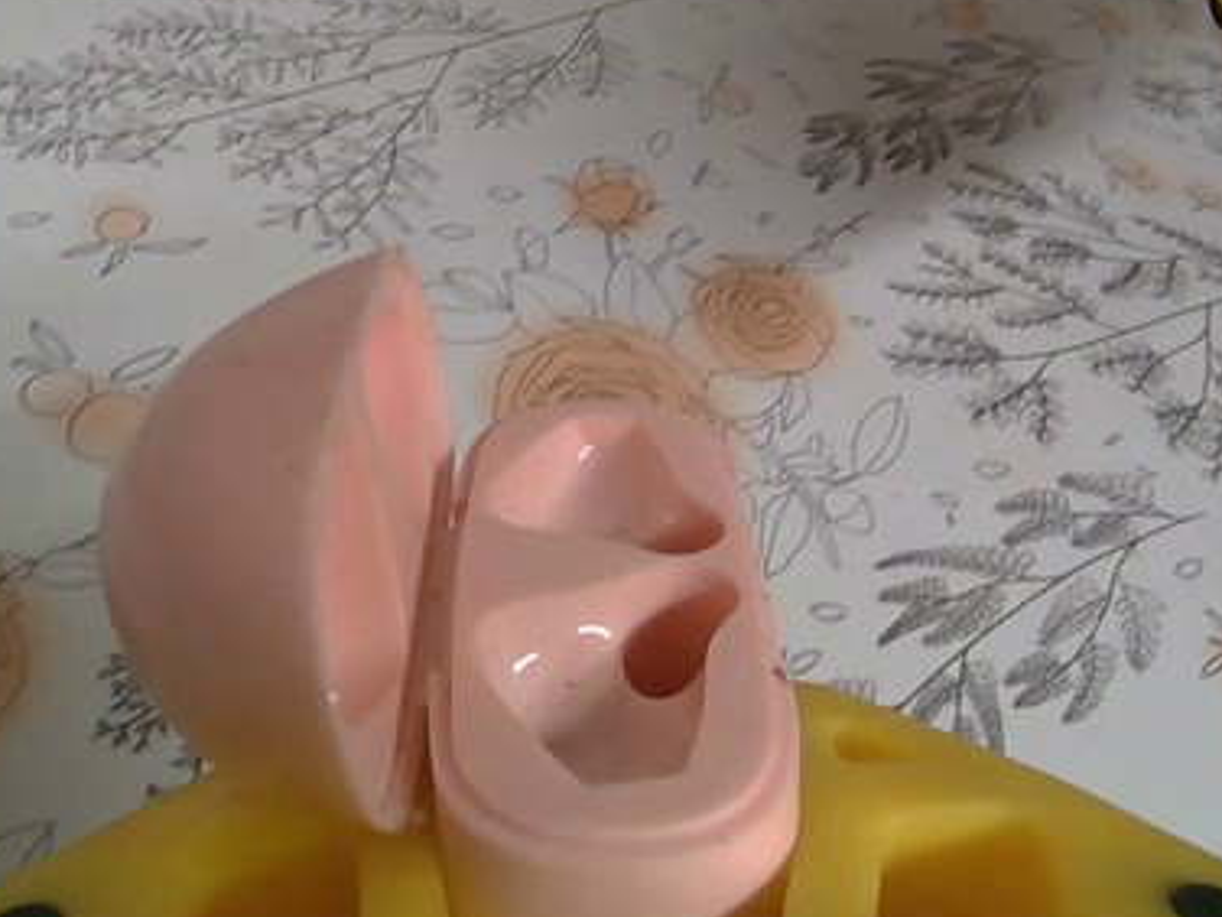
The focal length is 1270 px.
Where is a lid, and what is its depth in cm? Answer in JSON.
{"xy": [287, 476], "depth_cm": 6.5}
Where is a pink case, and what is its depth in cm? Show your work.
Location: (554, 638)
Edge pixels: (202, 349), (778, 899)
Span in pixels = sqrt((778 - 202)^2 + (899 - 349)^2) = 796 px
Real span ≈ 4.5 cm
Distance = focal length * real span / span in pixels = 1270 * 4.5 / 796 = 7.2 cm
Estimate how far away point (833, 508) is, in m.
0.208
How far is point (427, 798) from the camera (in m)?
0.073
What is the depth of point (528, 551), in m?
0.084
